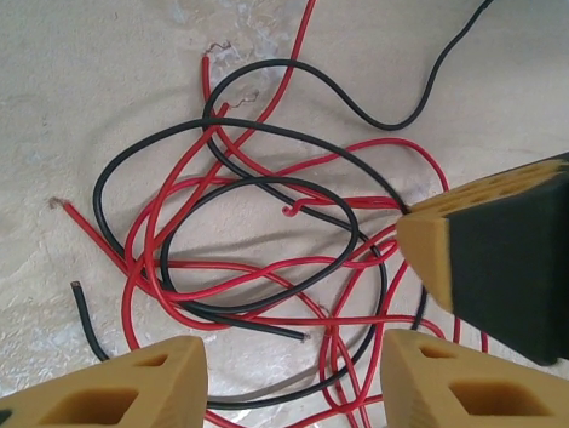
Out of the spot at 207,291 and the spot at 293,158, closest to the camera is the spot at 207,291.
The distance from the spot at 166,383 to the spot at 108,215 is 14.2 centimeters.
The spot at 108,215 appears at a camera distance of 20.0 centimeters.
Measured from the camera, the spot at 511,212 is 14.2 centimeters away.
